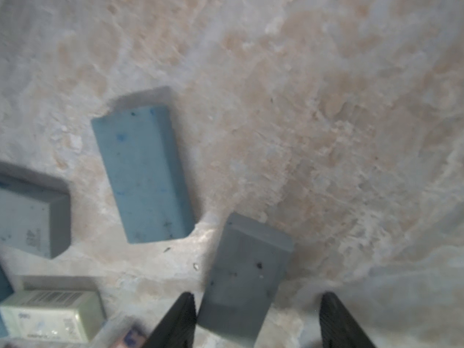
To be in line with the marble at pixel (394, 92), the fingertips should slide 4.2 cm to the right.
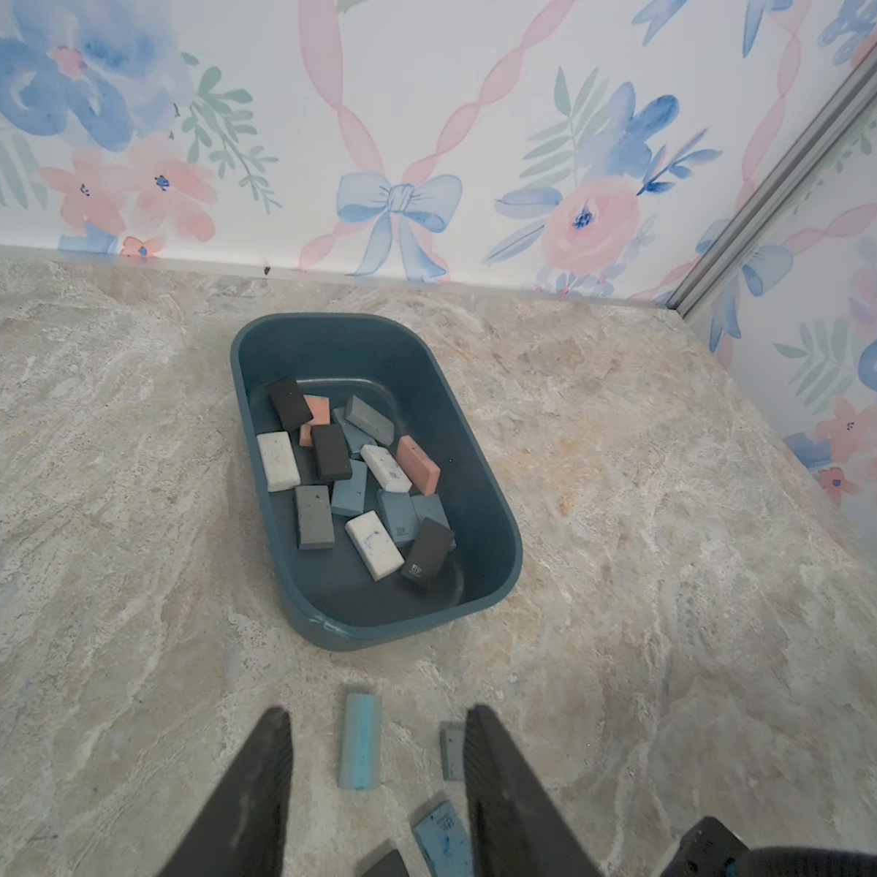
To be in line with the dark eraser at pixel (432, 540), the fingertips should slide 3.7 cm to the right.
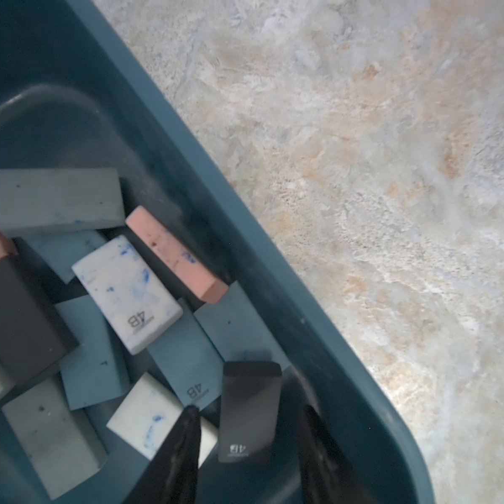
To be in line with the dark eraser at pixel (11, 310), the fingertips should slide 9.4 cm to the left.
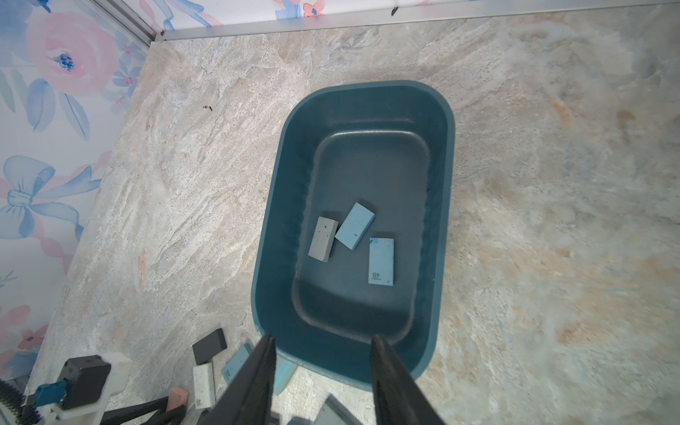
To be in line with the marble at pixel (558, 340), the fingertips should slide 19.2 cm to the right.
